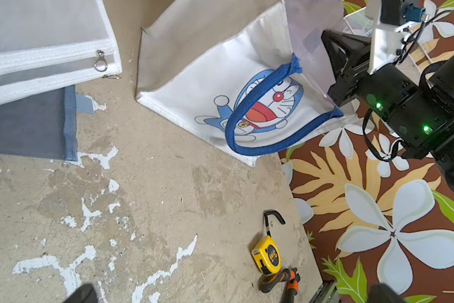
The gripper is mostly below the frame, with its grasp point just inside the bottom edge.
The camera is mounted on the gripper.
In this image, how far are the gripper's fingertips from the canvas bag at <225, 80> in mm? Answer in JSON. Answer: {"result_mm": 350}
